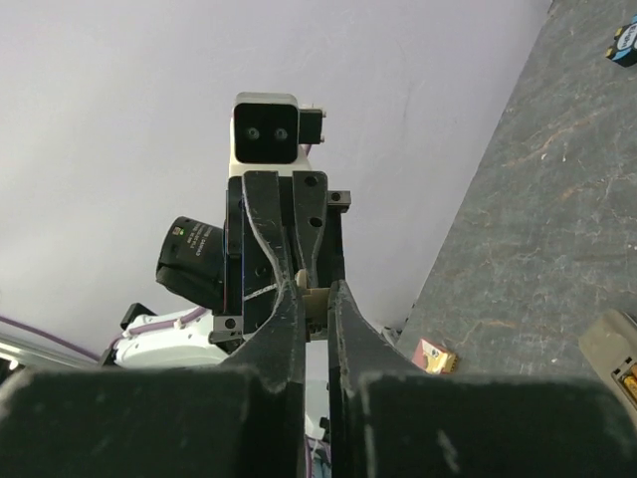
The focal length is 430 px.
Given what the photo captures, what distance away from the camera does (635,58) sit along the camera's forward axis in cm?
46.8

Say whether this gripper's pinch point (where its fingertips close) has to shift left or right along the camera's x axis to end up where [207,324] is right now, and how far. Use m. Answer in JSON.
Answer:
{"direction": "left", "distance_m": 0.112}

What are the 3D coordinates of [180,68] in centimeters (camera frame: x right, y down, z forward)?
(-24.4, -30.3, 76.5)

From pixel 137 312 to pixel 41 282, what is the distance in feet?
1.355

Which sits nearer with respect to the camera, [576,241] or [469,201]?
[576,241]

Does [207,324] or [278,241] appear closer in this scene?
[278,241]

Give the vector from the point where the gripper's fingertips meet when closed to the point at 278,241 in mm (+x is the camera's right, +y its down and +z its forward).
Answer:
(-21, -16, 72)

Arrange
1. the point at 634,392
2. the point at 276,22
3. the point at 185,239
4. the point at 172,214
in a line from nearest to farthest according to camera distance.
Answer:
1. the point at 634,392
2. the point at 185,239
3. the point at 276,22
4. the point at 172,214

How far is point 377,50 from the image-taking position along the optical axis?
786 mm

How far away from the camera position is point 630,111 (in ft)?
1.491

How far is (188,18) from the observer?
2.462 feet

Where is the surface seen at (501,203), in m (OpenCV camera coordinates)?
(0.273, -0.053, 0.637)

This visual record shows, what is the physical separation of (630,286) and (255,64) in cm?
66.3

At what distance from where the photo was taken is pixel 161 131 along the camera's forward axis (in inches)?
30.84

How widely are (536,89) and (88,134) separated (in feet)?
2.506

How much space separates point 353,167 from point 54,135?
1.787 feet

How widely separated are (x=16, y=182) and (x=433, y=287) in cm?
77.2

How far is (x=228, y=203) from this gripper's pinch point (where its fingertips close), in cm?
13.4

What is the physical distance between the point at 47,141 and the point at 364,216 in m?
0.595

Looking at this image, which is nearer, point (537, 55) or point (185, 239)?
point (185, 239)

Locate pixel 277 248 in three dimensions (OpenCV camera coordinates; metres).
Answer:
(-0.020, 0.005, 0.215)

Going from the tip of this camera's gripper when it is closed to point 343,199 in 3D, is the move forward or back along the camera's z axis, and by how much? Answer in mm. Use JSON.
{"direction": "forward", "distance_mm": 131}

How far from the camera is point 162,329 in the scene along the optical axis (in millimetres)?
474

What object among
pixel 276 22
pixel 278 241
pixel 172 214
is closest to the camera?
pixel 278 241

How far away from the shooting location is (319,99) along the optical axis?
0.795 meters

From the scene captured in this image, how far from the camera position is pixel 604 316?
365 millimetres

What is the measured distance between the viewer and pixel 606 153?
46.5 cm
